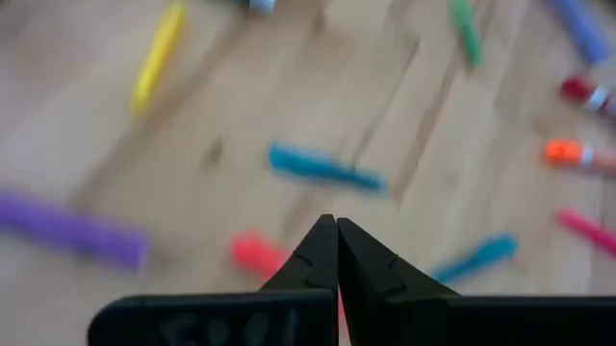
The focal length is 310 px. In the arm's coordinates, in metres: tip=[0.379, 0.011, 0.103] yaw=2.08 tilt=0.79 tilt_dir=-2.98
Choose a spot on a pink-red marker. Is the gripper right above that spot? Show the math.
Pink-red marker: pixel (252, 257)
Where the gripper would land: (280, 259)
Gap right in the picture: about -0.019 m
Gap up in the picture: about -0.001 m
Picture right, in the arm's axes = (cos(yaw), sin(yaw)) = (cos(2.08), sin(2.08)) = (-0.487, 0.873)
Picture up, in the arm's axes = (-sin(yaw), cos(yaw)) = (-0.873, -0.487)
Move = gap right * picture right + gap up * picture up = -0.019 * (-0.487, 0.873) + (-0.001) * (-0.873, -0.487) = (0.010, -0.016) m
Target = tip + move = (0.379, 0.011) + (0.010, -0.016) = (0.389, -0.005) m
Length of the move = sqrt(0.010^2 + (-0.016)^2) = 0.019 m
Lined up (within 0.02 m)? 0.019 < 0.02, so yes
